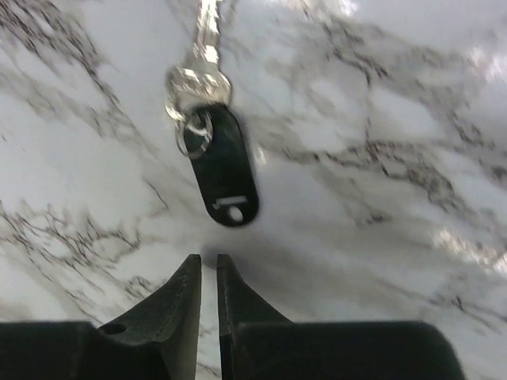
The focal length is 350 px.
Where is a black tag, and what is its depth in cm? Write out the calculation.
Position in the image: (223, 173)
Endpoints: (207, 106), (236, 225)
Apparent size = sqrt((236 - 207)^2 + (225 - 106)^2) = 122 px
Actual size: about 4.7 cm
Depth = focal length * actual size / apparent size = 350 * 4.7 / 122 = 13.5 cm
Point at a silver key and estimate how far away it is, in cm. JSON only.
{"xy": [196, 78], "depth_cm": 12.4}
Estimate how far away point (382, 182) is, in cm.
11.6
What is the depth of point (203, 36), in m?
0.117
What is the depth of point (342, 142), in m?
0.115
